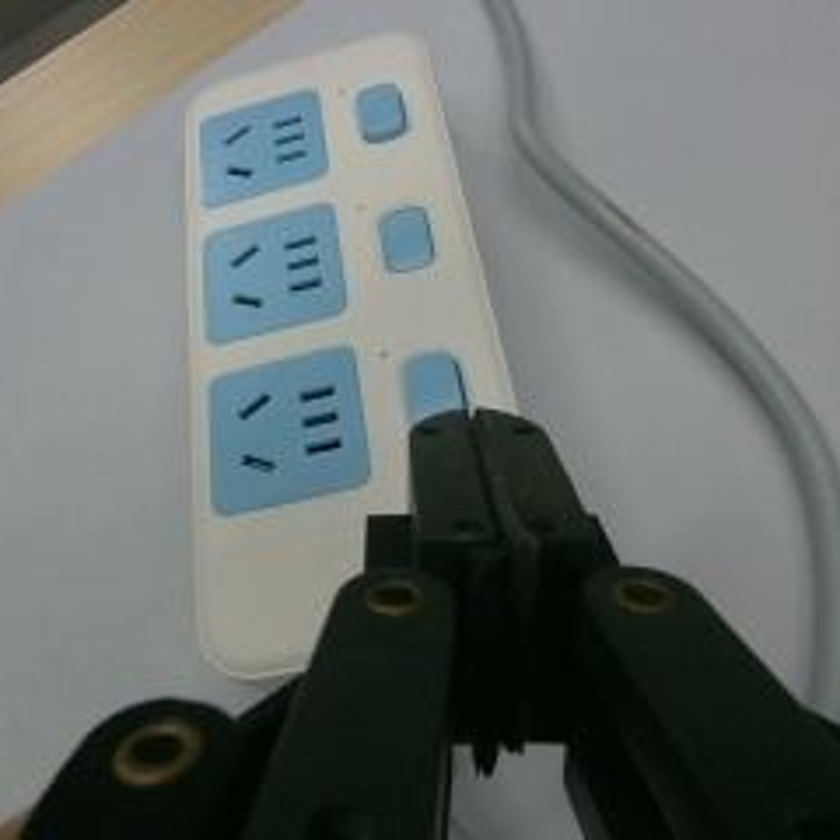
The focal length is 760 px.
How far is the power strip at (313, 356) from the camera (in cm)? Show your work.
True size ≈ 7.0 cm
Opposite edges: (194, 359), (502, 353)
Size in pixels = √((502 − 194)² + (359 − 353)²) = 308 px
Distance from the camera = focal length × true size ÷ size in pixels = 760 × 7.0 ÷ 308 = 17.3 cm
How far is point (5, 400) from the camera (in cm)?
21.9
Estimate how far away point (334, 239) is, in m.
0.182
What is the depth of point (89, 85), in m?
0.314
